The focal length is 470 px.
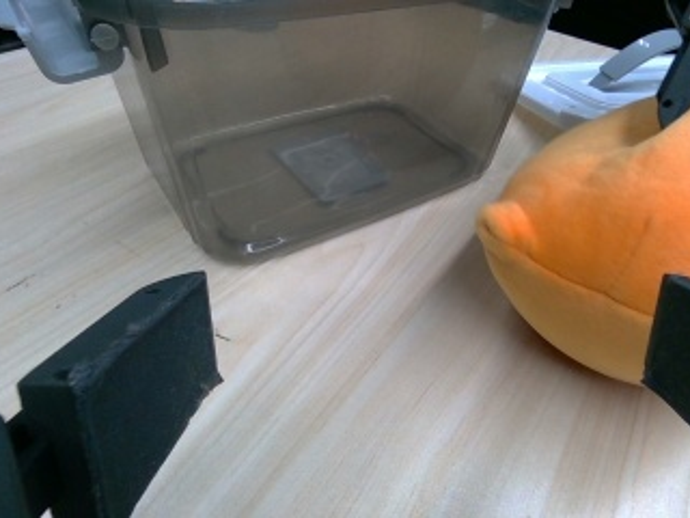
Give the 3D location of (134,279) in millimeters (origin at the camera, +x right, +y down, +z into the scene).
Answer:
(-100, 10, 233)

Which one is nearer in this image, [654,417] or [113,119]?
[654,417]

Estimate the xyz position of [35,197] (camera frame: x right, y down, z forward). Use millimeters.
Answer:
(-172, -34, 275)

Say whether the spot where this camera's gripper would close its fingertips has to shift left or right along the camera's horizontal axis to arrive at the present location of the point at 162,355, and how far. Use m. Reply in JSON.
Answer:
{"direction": "left", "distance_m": 0.048}

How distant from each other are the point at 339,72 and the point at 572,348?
14.5cm

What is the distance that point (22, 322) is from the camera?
0.213 m

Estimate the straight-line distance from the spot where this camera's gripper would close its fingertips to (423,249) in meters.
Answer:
0.145

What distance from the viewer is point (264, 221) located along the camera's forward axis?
227mm

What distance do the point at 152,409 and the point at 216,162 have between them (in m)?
0.141

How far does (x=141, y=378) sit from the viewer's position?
0.067 metres

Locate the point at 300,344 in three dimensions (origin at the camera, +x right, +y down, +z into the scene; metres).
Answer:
(-0.019, 0.037, 0.207)

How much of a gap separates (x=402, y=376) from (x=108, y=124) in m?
0.271

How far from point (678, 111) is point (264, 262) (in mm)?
189

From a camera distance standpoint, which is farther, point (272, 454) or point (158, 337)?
point (272, 454)

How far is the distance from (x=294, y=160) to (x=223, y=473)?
0.127 metres

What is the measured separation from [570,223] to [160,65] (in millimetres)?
149

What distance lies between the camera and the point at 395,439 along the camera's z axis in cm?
17.7

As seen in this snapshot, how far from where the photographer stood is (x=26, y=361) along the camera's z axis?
199 mm

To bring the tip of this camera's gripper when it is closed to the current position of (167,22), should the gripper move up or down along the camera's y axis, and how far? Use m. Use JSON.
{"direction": "up", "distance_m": 0.075}

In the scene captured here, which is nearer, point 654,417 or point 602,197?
point 602,197

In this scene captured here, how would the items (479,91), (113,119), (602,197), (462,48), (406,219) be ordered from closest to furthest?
1. (602,197)
2. (462,48)
3. (479,91)
4. (406,219)
5. (113,119)

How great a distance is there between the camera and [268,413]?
0.184 metres

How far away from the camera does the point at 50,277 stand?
23.2 cm

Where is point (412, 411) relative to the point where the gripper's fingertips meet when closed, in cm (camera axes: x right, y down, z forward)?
(0.7, 5.4, 7.4)

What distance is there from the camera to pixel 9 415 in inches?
7.17

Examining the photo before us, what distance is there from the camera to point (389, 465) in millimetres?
170

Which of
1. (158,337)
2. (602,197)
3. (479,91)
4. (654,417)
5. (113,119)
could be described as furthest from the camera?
(113,119)
